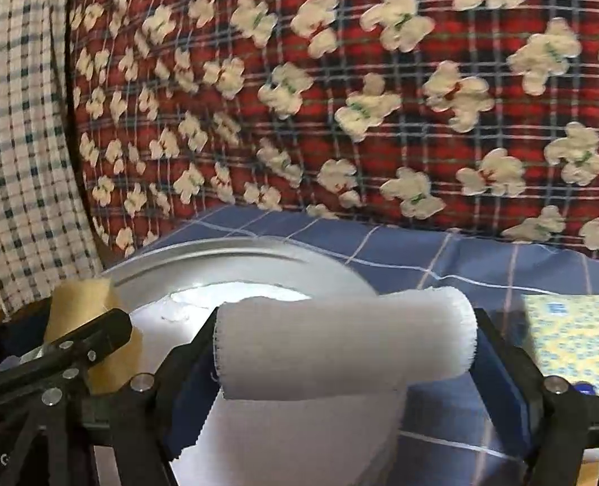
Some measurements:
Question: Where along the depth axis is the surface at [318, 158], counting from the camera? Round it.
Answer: 44 centimetres

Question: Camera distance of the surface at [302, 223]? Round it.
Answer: 48 centimetres

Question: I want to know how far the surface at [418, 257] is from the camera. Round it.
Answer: 36 centimetres

